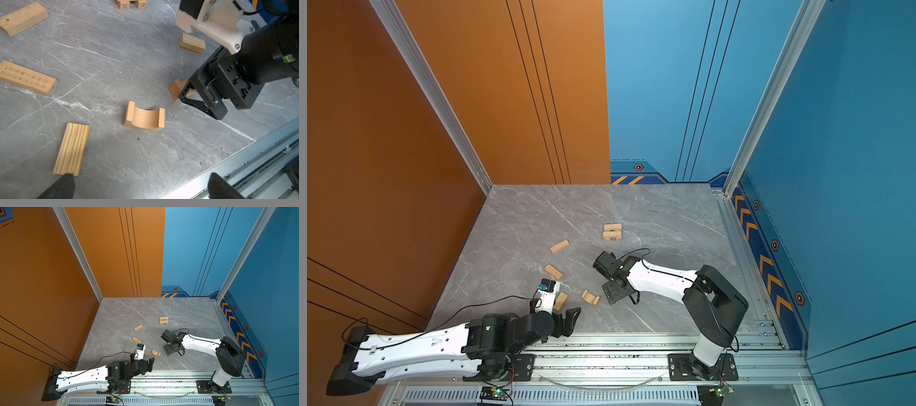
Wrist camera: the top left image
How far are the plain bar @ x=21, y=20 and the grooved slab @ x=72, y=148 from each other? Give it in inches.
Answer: 8.7
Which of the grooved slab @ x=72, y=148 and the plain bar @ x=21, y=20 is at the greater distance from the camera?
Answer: plain bar
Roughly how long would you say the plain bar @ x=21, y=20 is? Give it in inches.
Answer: 3.0
